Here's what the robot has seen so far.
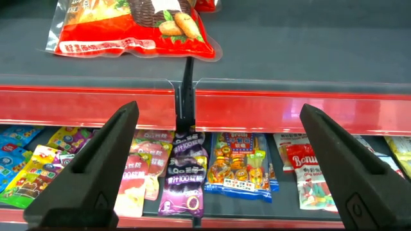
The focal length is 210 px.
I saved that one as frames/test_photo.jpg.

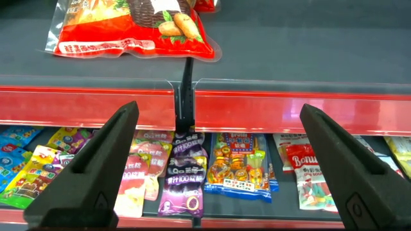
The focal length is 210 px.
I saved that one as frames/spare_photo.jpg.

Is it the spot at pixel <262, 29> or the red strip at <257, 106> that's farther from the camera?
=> The spot at pixel <262, 29>.
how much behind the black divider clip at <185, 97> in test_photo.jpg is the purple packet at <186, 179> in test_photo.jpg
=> Approx. 36.0 centimetres.
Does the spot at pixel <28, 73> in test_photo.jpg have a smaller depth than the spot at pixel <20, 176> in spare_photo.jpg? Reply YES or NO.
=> YES.
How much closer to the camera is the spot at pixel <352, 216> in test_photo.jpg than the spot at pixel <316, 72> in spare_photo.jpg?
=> 14.2 centimetres.
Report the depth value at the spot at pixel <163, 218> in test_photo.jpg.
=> Approx. 53.1 centimetres.
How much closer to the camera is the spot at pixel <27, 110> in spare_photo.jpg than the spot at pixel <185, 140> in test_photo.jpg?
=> 42.9 centimetres.
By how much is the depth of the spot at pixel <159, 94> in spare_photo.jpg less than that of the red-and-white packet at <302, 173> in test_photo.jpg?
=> 34.7 centimetres.
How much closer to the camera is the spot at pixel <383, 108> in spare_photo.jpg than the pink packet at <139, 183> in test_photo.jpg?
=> 34.4 centimetres.
